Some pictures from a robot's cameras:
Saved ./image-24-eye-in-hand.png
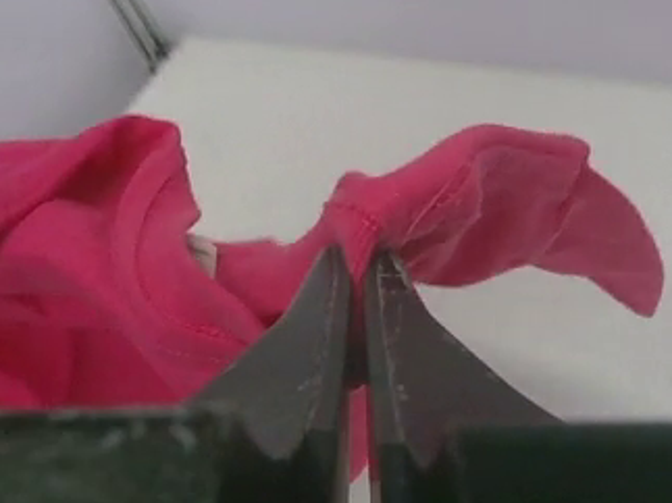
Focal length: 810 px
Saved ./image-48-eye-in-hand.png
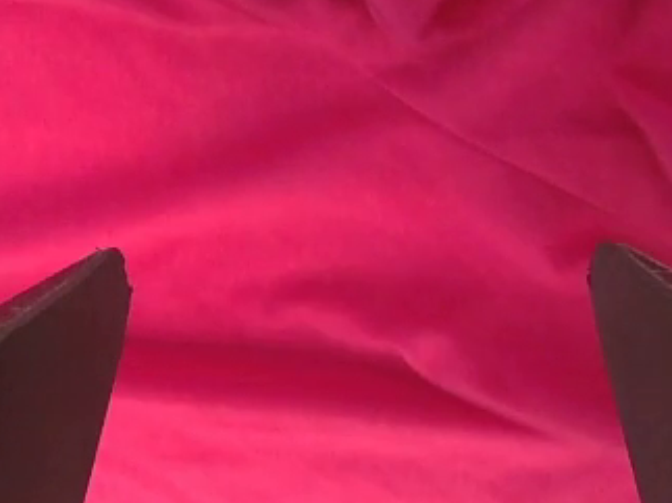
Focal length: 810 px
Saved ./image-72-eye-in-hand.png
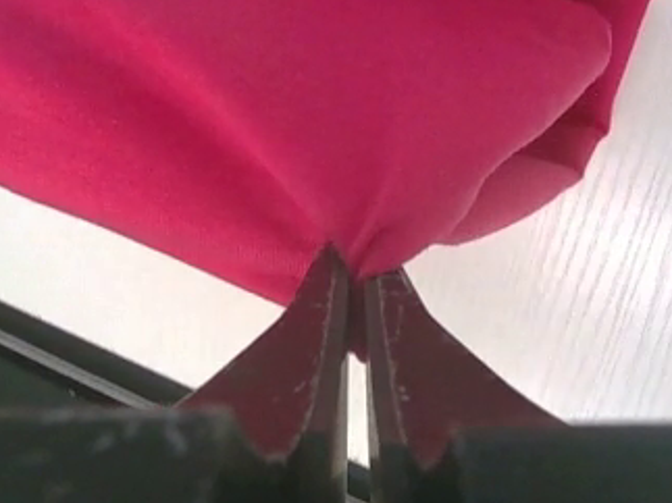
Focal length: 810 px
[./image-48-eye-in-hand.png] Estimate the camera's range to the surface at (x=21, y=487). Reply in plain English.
The photo places the surface at (x=21, y=487) at a depth of 10.8 cm.
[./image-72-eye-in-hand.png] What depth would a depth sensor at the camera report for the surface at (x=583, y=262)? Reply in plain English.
The camera depth at the surface at (x=583, y=262) is 32.7 cm.
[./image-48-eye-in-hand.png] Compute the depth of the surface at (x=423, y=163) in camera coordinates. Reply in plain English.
The estimated depth of the surface at (x=423, y=163) from the camera is 20.8 cm.
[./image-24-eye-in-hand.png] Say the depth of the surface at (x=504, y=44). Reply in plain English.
The surface at (x=504, y=44) is at a depth of 85.3 cm.
